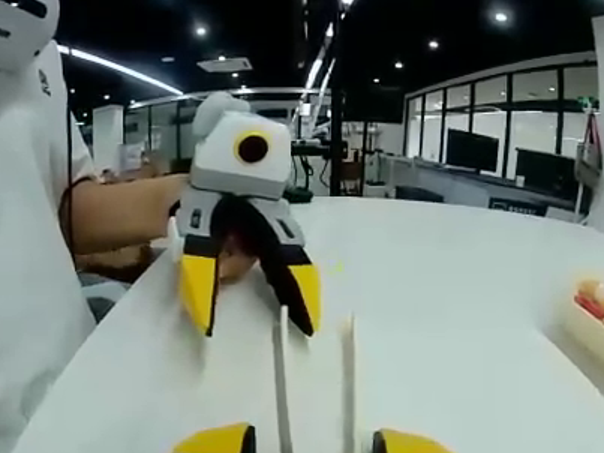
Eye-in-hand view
Give me the range from the camera to the surface at (192, 44).
a. 188.5cm b. 402.2cm c. 857.9cm
=> b.
Under 750cm from the camera, the surface at (170, 96)?
a. Yes b. No
=> a.
Estimate the true distance between the surface at (170, 96) and the surface at (275, 354).
a. 1229.7cm b. 147.7cm c. 299.4cm d. 606.8cm
=> d.
Give the depth of the surface at (469, 258) relative to the camera.
a. 34.9cm b. 68.2cm
=> a.
Estimate how far from the lens the surface at (552, 110) is.
a. 569.0cm b. 2317.5cm c. 282.0cm d. 1148.3cm
=> c.
Find the depth of the surface at (275, 354).
a. 17.1cm b. 8.5cm
=> a.
